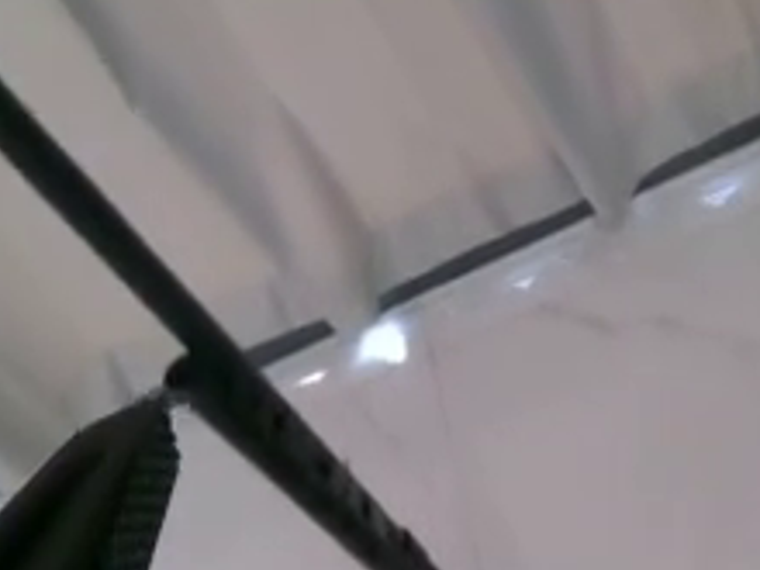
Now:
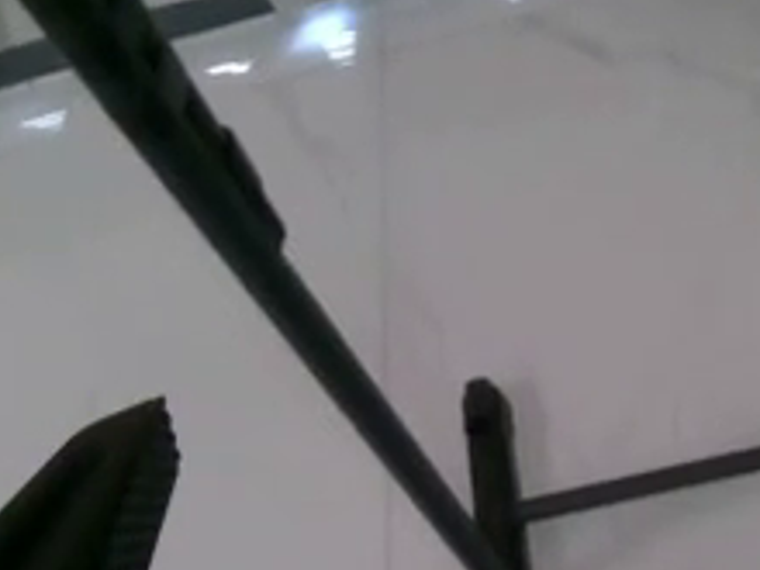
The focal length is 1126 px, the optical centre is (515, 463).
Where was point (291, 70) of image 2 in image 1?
[360, 379]
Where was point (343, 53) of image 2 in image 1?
[399, 357]
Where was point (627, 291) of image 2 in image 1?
[666, 518]
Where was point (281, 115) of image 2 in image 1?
[359, 416]
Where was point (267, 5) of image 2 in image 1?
[330, 329]
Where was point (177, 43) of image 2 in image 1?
[266, 369]
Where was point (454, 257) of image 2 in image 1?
[524, 512]
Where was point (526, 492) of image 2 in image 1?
out of view
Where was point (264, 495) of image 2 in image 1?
out of view
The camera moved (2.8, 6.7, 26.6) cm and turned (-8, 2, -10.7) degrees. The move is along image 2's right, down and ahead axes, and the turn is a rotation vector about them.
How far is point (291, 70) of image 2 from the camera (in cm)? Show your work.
Match in image 1: (360, 379)
Lens distortion: small
With the camera's turn undone = (360, 379) rotated by (8, -2, 10.7) degrees = (350, 186)
Parallax in y = 186 - 70 = 116 px
Pixels from centre = 186 - 463 = -277 px
Depth = (focal length × move down - pixels from centre × move ahead) / parallax = (1126 × 6.7 - (-277) × 26.6) / 116 = (7544.2 - (-7368.2)) / 116 = 14912.4 / 116 = 128.6 cm
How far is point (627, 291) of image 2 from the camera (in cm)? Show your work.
Match in image 1: (666, 518)
Lens distortion: small
With the camera's turn undone = (666, 518) rotated by (8, -2, 10.7) degrees = (628, 385)
Parallax in y = 385 - 291 = 94 px
Pixels from centre = 385 - 463 = -78 px
Depth = (focal length × move down - pixels from centre × move ahead) / parallax = (1126 × 6.7 - (-78) × 26.6) / 94 = (7544.2 - (-2074.8)) / 94 = 9619 / 94 = 102.3 cm
